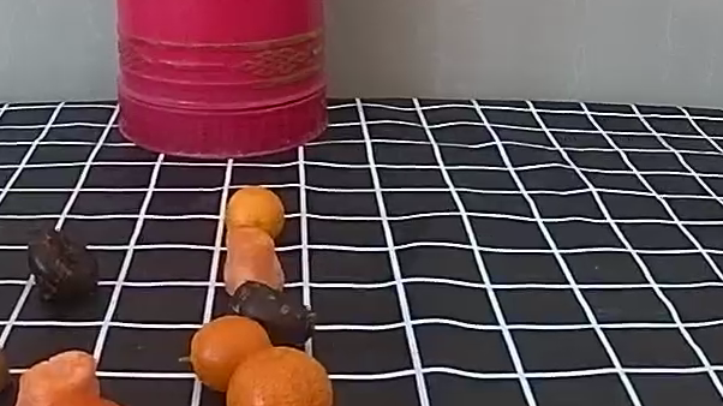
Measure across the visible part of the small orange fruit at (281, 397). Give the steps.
Actual size ≈ 3.9 cm
Endpoints: (226, 397), (333, 397)
Size in pixels = 333 − 226 = 107 px
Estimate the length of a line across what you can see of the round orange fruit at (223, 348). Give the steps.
Actual size ≈ 3.0 cm
Endpoints: (197, 374), (252, 320)
Size in pixels = √((252 − 197)² + (374 − 320)²) = 77 px
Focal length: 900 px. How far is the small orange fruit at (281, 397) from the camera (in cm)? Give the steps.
Depth = focal length × actual size ÷ size in pixels = 900 × 3.9 ÷ 107 = 32.8 cm
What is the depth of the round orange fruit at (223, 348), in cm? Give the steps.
Depth = focal length × actual size ÷ size in pixels = 900 × 3.0 ÷ 77 = 35.1 cm
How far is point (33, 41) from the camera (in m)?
0.69
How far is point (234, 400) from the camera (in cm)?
32.4
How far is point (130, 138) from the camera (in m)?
0.61
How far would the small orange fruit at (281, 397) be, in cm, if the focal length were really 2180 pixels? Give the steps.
Depth = focal length × actual size ÷ size in pixels = 2180 × 3.9 ÷ 107 = 79.5 cm
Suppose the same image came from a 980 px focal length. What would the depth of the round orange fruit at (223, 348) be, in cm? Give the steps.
Depth = focal length × actual size ÷ size in pixels = 980 × 3.0 ÷ 77 = 38.2 cm
